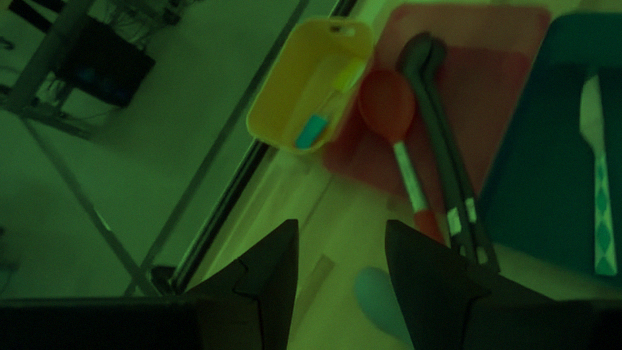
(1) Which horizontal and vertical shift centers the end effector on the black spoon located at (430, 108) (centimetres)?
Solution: 12.9 centimetres to the right and 0.5 centimetres up
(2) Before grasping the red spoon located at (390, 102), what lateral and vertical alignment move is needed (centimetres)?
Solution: 9.1 centimetres to the right and 0.8 centimetres up
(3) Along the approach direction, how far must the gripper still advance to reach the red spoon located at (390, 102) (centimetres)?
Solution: ~32.8 centimetres
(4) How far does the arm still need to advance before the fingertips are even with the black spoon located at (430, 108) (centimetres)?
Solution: ~28.9 centimetres
